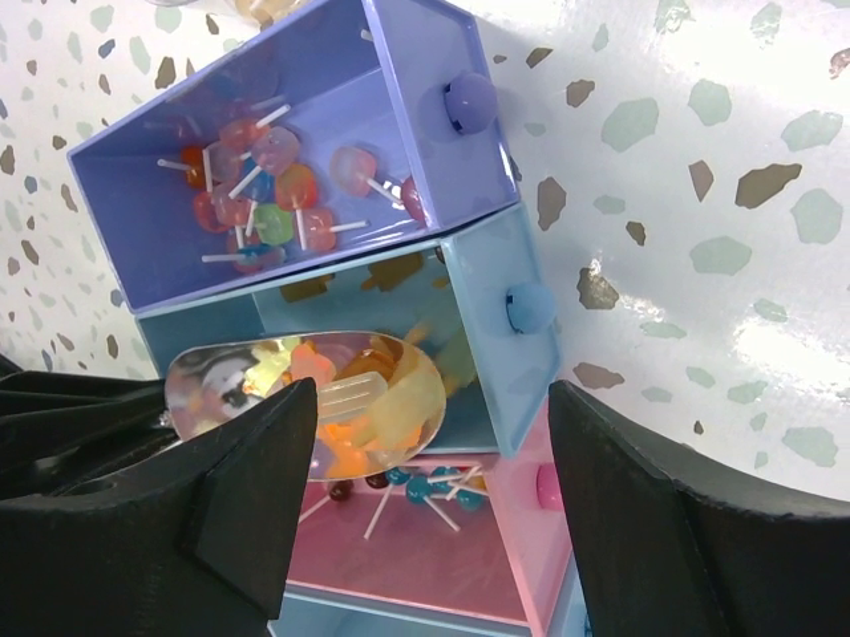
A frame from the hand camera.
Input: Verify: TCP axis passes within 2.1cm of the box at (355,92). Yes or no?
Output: no
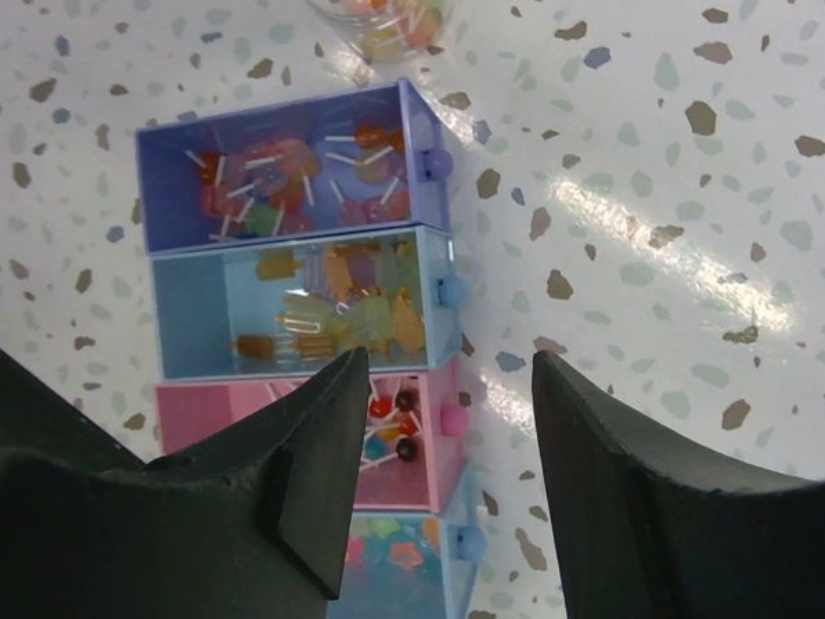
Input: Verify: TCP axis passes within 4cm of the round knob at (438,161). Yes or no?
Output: no
